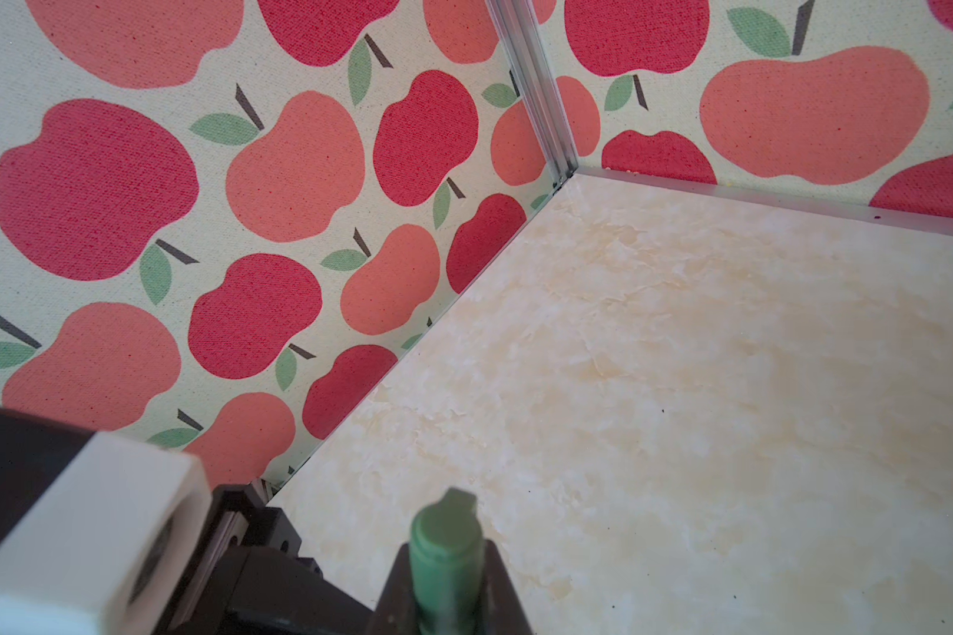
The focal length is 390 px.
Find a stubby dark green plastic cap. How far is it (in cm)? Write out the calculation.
Location: (445, 546)
Edges: (413, 580), (481, 580)
Size in pixels = 481 − 413 = 68 px
True size ≈ 1.2 cm
Distance from the camera = focal length × true size ÷ size in pixels = 390 × 1.2 ÷ 68 = 6.9 cm
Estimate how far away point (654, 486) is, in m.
0.35
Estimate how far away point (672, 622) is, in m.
0.29
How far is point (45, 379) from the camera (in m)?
0.45
